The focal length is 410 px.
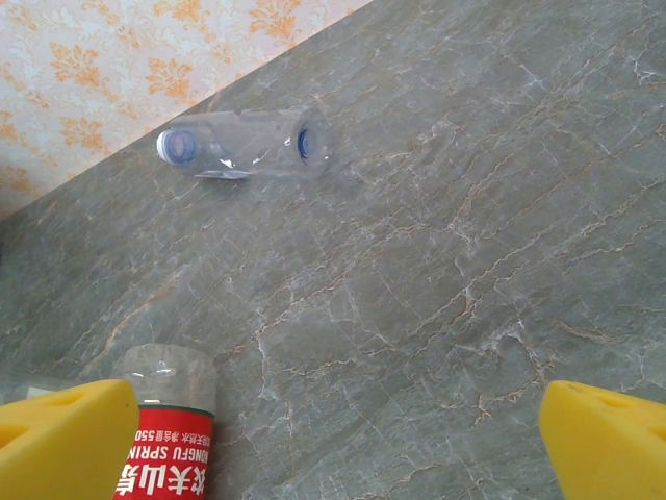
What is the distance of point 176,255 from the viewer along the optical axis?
35.8 centimetres

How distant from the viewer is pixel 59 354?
366mm

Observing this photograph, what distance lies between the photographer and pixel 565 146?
239 mm

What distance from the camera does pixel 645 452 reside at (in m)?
0.063

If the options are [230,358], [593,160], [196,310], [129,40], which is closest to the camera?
[593,160]

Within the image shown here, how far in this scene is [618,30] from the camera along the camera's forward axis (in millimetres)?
261

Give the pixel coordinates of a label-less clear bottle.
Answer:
(245,146)

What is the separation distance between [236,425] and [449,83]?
28.2 cm

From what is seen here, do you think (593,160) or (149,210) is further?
(149,210)

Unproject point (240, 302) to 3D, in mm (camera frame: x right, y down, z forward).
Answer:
(-70, 41, 296)

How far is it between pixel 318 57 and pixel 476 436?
1.197 ft

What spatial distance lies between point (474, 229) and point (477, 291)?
39mm

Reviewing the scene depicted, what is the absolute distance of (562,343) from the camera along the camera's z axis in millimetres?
191

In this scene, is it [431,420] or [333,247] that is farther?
[333,247]

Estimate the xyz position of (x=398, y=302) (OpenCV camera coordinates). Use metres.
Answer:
(0.036, 0.033, 0.239)

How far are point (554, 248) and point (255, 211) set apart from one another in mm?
223

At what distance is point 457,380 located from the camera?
20.4 centimetres

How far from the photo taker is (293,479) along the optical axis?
217mm
